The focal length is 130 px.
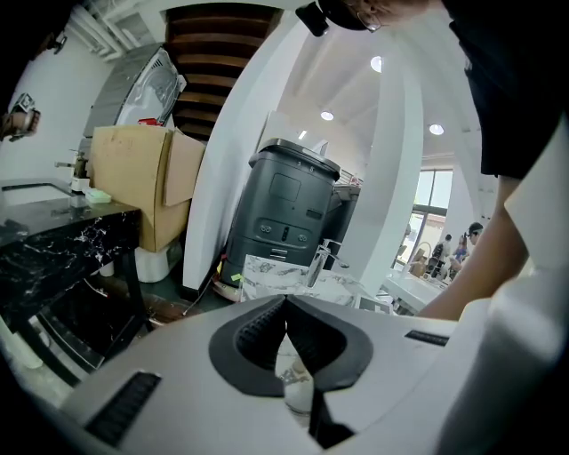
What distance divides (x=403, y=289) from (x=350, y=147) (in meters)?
4.858

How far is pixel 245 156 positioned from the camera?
110.2 centimetres

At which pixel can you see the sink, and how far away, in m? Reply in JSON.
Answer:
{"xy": [267, 271], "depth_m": 0.434}

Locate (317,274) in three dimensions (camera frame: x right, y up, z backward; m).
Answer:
(0.109, -0.146, -0.416)

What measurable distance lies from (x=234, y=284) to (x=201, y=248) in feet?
1.032

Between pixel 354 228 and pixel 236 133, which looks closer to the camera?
pixel 236 133

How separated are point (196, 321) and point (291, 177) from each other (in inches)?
28.52

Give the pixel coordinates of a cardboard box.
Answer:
[133,179]

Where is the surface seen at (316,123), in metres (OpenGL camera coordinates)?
(1.062, 3.453, -3.644)

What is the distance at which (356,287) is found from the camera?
45.5cm

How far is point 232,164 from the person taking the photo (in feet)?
2.479

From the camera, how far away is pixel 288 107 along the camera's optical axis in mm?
3390

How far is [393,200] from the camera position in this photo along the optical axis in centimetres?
50.9

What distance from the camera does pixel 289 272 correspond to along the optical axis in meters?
0.451

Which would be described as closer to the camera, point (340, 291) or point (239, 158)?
point (340, 291)

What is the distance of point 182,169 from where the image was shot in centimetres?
40.8

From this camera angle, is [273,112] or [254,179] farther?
[273,112]

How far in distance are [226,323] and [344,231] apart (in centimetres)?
108.0

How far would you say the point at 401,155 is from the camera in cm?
47.1
